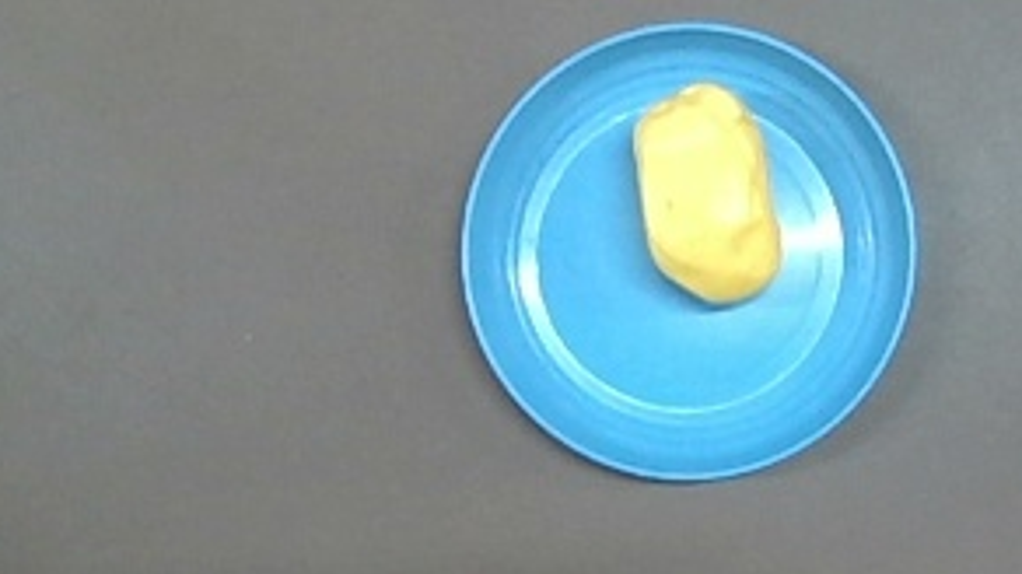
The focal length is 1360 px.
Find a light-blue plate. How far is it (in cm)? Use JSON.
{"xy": [659, 383], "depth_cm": 61.1}
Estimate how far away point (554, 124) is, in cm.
60.2
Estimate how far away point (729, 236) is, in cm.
56.9
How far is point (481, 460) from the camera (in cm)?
62.7
